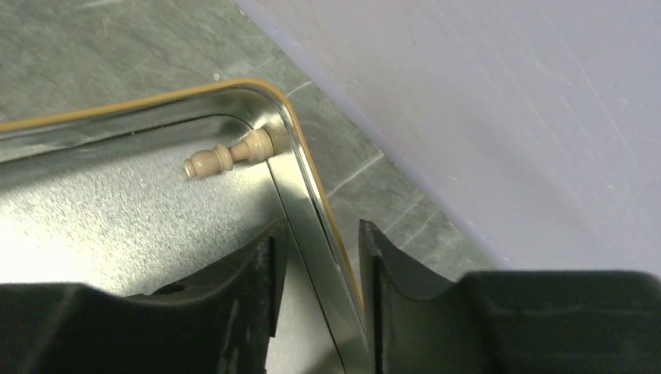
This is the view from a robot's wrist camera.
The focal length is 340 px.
Operator: How much distance separates the camera from point (x=69, y=60)?
A: 0.153 meters B: 0.267 meters C: 0.465 meters D: 0.088 meters
Robot: A
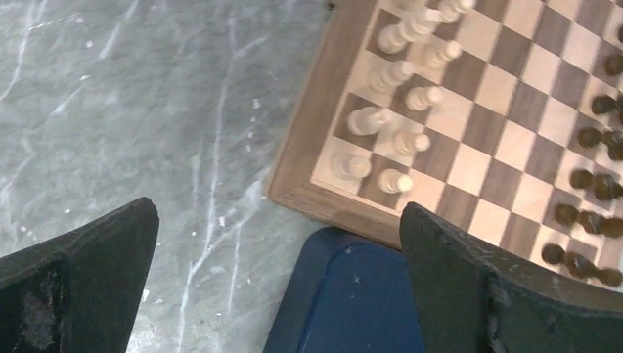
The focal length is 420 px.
Operator: How much distance separates the camera from point (x=525, y=37)?
A: 0.312 meters B: 0.591 meters C: 0.087 meters D: 0.164 meters
Robot: A
